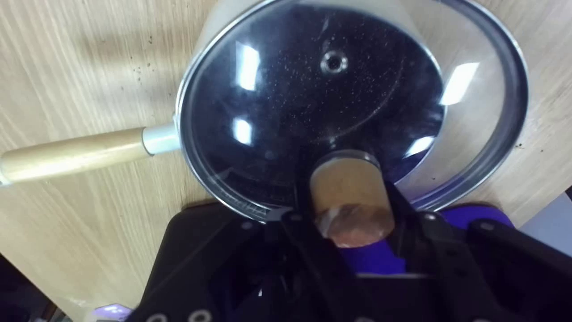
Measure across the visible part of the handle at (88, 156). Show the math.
Physical span ~ 2.5 cm
Edge pixels: (85, 137), (91, 170)
Span in the image = sqrt((91 - 85)**2 + (170 - 137)**2) = 34 px
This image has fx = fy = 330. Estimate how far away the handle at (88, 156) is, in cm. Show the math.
Depth = focal length * physical span / span in the image = 330 * 2.5 / 34 = 24.3 cm
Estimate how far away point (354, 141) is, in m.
0.18
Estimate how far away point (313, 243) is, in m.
0.10
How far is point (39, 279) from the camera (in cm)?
62.7
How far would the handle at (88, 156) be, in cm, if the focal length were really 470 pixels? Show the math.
Depth = focal length * physical span / span in the image = 470 * 2.5 / 34 = 34.6 cm
